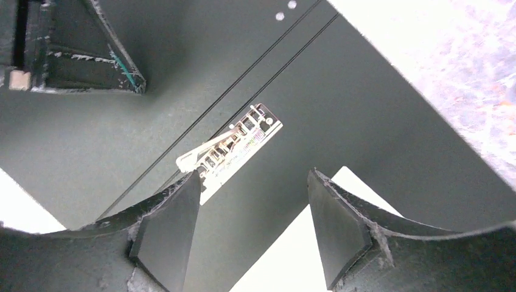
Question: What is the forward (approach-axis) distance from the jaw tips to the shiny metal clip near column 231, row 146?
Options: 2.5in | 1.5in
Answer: 2.5in

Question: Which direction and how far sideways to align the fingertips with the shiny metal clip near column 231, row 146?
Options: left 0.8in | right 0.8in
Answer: left 0.8in

